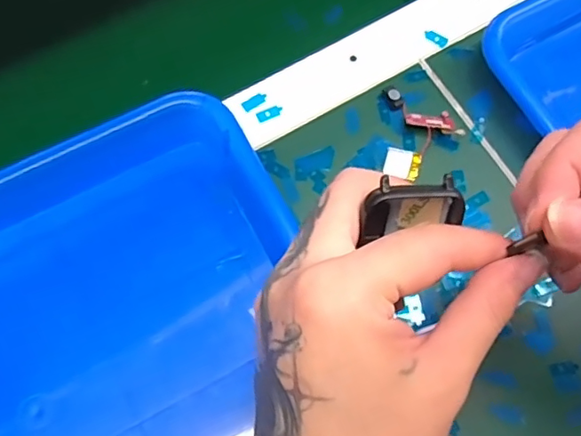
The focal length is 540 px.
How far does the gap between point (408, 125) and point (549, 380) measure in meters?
0.17

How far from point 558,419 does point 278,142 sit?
22.8cm

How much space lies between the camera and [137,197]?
1.088ft

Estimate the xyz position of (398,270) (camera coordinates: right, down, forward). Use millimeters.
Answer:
(33, 16, 160)

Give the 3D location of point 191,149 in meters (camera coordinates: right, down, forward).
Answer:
(-0.056, -0.038, 0.325)

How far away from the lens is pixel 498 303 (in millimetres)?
176

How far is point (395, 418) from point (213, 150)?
0.21m

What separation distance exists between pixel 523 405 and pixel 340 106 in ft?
0.69

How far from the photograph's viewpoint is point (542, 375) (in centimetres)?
28.0

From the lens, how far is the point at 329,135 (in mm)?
344

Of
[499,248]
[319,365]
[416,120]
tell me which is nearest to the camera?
[319,365]

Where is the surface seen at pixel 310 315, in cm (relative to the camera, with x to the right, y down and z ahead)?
(0.7, 2.9, 15.4)

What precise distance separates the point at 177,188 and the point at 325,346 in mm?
199

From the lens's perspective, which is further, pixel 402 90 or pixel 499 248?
pixel 402 90

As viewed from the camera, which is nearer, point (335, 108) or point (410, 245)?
point (410, 245)

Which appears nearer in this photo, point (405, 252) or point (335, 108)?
point (405, 252)

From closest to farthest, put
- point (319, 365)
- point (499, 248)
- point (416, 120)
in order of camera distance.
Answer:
1. point (319, 365)
2. point (499, 248)
3. point (416, 120)

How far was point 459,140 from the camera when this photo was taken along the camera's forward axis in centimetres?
33.9

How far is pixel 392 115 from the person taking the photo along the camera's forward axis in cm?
34.4

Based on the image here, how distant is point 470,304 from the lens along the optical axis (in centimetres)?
17.7

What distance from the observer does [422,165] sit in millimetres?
332

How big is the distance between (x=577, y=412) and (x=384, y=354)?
0.18 m

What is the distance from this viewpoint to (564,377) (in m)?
0.28
